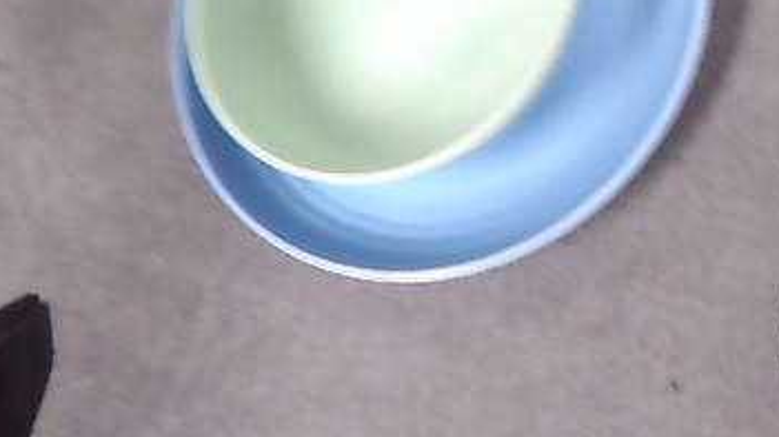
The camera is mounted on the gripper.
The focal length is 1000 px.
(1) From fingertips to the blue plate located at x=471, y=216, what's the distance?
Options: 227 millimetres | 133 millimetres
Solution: 227 millimetres
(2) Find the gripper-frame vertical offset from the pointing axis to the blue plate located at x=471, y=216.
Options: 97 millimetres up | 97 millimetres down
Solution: 97 millimetres down
